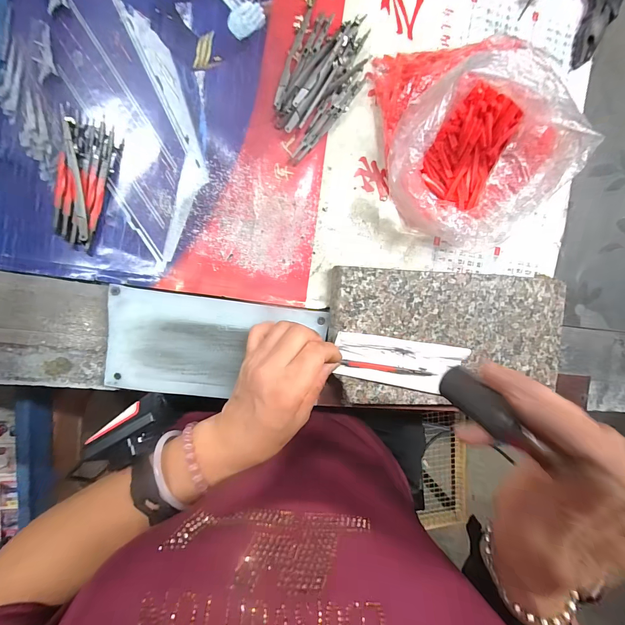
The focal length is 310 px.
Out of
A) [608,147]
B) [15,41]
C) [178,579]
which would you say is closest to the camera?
[178,579]

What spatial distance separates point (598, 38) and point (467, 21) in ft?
0.454

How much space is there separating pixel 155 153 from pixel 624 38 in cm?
50.4

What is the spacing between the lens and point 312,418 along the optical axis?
34.3 centimetres

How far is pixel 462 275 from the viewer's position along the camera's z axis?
0.302 meters

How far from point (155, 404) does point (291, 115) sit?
28.8 cm

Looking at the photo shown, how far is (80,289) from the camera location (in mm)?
275

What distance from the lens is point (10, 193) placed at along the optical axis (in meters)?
0.262

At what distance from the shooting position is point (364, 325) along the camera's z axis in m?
0.291

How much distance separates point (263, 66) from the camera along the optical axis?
0.924 feet

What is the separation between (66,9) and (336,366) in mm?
379

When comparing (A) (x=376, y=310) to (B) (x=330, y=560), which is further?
(A) (x=376, y=310)

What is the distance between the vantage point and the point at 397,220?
1.028ft

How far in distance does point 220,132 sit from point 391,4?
206mm

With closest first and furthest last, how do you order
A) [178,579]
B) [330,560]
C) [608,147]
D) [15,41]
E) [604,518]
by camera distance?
[604,518] → [178,579] → [330,560] → [15,41] → [608,147]

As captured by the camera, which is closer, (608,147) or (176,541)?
(176,541)

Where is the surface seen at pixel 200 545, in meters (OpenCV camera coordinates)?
(-0.066, 0.137, 0.180)

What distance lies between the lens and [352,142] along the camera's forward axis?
11.87 inches

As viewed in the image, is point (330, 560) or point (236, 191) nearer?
point (330, 560)

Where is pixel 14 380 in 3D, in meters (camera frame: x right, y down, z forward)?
(-0.268, 0.061, 0.275)

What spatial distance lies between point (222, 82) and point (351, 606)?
0.406 metres

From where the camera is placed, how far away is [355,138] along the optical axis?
0.990ft

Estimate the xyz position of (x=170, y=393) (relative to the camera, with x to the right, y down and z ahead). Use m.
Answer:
(-0.133, 0.076, 0.286)
